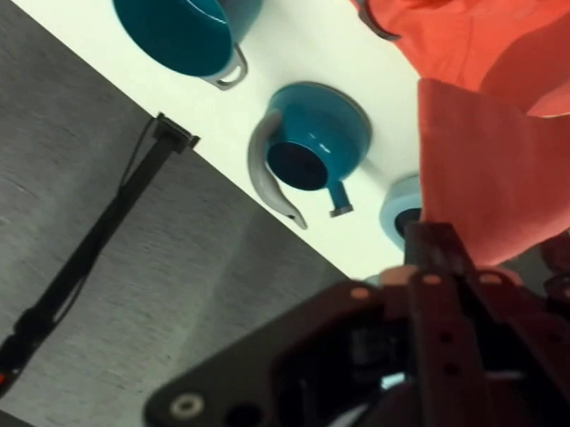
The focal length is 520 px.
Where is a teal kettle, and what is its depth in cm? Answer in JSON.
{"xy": [310, 139], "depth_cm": 53.6}
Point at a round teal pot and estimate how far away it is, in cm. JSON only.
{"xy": [181, 36], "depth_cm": 49.6}
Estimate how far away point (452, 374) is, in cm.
8.7
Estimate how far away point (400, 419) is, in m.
0.086
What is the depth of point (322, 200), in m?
0.724
